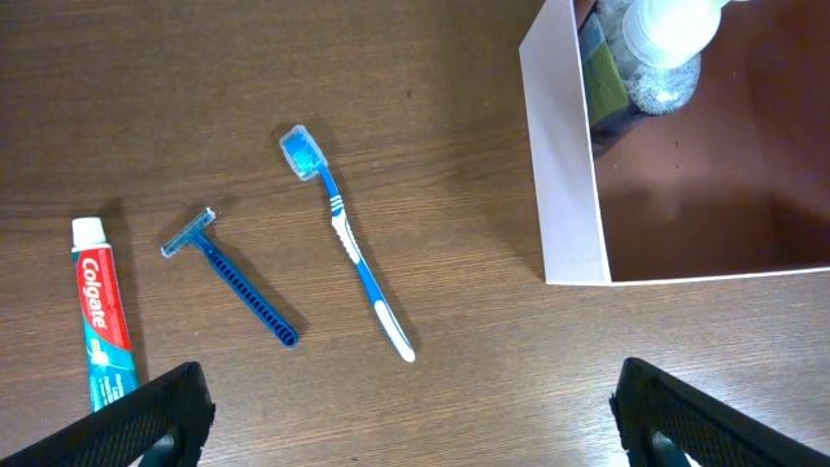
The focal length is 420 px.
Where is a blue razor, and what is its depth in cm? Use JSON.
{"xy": [191, 235], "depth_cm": 29.8}
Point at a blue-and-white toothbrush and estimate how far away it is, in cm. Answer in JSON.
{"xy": [301, 149], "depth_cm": 30.6}
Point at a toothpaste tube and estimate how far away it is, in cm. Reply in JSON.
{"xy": [113, 376], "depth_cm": 28.1}
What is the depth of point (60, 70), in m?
0.316
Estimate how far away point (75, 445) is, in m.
0.060
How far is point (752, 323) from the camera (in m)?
0.324
